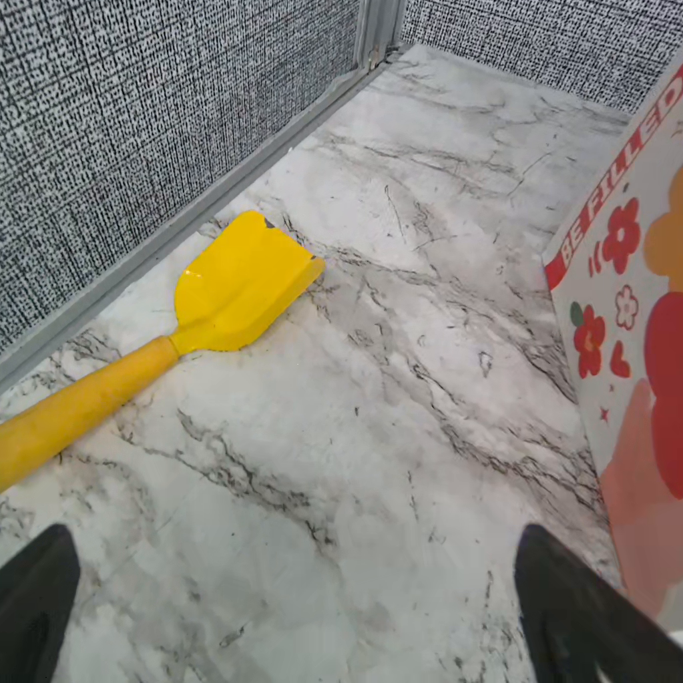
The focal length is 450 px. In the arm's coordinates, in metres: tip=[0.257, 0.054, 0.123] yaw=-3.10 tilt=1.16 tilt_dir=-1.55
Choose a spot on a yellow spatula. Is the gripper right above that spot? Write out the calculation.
Yellow spatula: at (240, 293)
Spot straight below the gripper: (274, 621)
Error right in the picture ~ -0.023 m
Error up in the picture ~ 0.153 m
Picture right, in the arm's axes = (cos(yaw), sin(yaw)) = (cos(-3.10), sin(-3.10)) = (-0.999, -0.042)
Picture up, in the arm's axes = (-sin(yaw), cos(yaw)) = (0.042, -0.999)
Move = error right * picture right + error up * picture up = -0.023 * (-0.999, -0.042) + 0.153 * (0.042, -0.999) = (0.029, -0.152) m
New position = tip + move = (0.257, 0.054) + (0.029, -0.152) = (0.286, -0.098) m
Length of the move = sqrt(0.029**2 + (-0.152)**2) = 0.155 m
Lined up (within 0.02 m)? 0.155 >= 0.02, so no
